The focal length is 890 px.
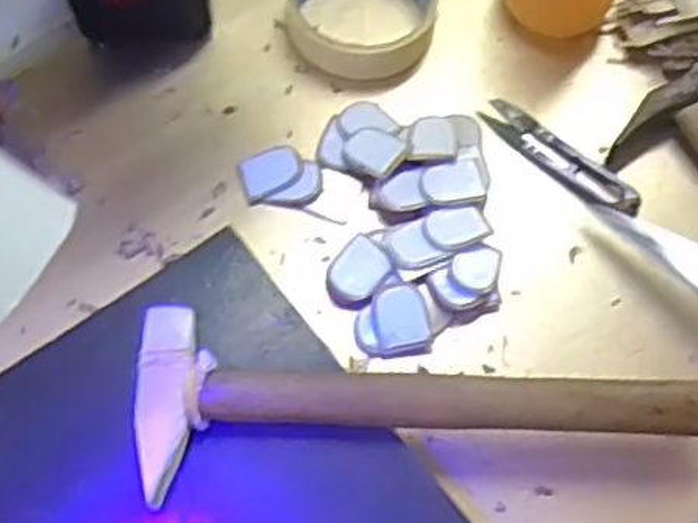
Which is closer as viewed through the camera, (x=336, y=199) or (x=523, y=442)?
(x=523, y=442)

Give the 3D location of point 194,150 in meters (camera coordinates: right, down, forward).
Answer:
(-0.083, -0.060, 0.478)

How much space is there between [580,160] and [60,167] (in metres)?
0.28

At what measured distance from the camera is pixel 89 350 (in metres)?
0.40

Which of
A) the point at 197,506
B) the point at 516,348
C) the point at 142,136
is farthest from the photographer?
the point at 142,136

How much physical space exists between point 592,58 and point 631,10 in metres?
0.04

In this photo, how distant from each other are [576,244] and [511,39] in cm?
13.6

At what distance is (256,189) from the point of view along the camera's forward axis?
18.28 inches

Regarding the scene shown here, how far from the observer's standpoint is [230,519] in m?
0.38

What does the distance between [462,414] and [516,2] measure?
255 mm

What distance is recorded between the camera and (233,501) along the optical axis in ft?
1.25

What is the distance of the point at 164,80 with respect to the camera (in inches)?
19.72

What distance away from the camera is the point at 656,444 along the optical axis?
417 mm

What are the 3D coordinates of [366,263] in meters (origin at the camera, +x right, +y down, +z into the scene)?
(0.009, 0.001, 0.441)

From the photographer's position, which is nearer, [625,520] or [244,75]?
[625,520]

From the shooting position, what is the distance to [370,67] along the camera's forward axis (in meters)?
0.50

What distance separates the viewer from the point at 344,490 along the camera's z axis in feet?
1.25

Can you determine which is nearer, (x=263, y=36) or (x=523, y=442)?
(x=523, y=442)

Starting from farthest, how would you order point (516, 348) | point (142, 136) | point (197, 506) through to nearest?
1. point (142, 136)
2. point (516, 348)
3. point (197, 506)

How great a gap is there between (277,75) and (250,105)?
2.5 centimetres

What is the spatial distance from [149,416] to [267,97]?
0.20 metres

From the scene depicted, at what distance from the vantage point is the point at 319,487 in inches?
15.00

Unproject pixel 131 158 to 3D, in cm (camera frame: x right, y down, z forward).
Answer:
(-11.6, -5.5, 47.6)
